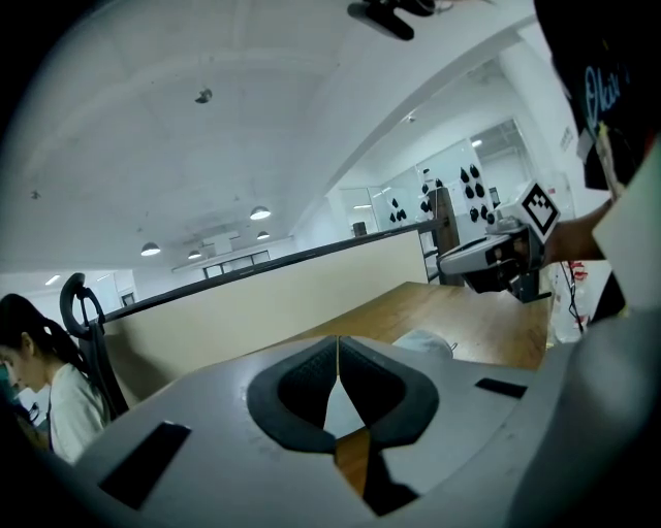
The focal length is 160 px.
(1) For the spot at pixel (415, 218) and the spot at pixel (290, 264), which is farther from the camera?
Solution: the spot at pixel (415, 218)
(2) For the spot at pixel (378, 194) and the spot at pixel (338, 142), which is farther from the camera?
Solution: the spot at pixel (378, 194)
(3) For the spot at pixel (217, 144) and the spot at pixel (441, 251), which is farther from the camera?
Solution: the spot at pixel (217, 144)
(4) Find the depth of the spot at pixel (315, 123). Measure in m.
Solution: ~2.25 m
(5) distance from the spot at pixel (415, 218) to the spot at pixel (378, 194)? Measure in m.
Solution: ~1.22 m
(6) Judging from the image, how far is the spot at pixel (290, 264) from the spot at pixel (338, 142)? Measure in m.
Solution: ~2.32 m
